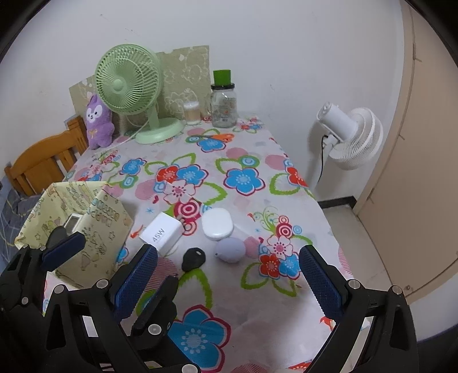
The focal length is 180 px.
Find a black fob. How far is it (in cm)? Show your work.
Pixel: (194, 258)
Opposite edges: (181, 263), (205, 253)
Apparent span = √((205 − 181)² + (263 − 253)²) = 26 px
True span ≈ 3.6 cm
Distance from the camera = focal length × true span / apparent span = 180 × 3.6 / 26 = 24.9 cm
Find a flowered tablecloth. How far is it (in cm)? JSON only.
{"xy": [246, 289], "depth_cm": 20.0}
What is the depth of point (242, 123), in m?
0.552
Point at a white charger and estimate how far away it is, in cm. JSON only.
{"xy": [161, 235], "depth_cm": 23.3}
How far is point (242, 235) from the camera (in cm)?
25.9
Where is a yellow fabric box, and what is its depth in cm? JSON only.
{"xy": [95, 229], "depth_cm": 18.1}
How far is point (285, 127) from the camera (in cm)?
70.3
